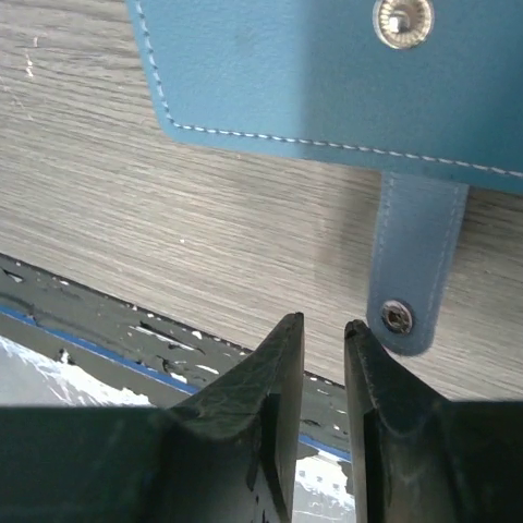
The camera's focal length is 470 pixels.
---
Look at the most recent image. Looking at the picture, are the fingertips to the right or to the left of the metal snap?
left
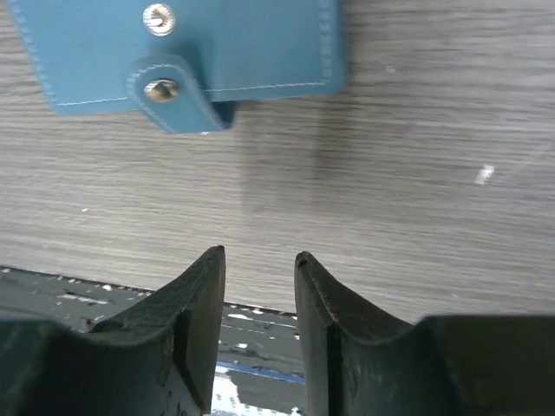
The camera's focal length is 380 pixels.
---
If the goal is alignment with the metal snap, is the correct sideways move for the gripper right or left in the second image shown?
left
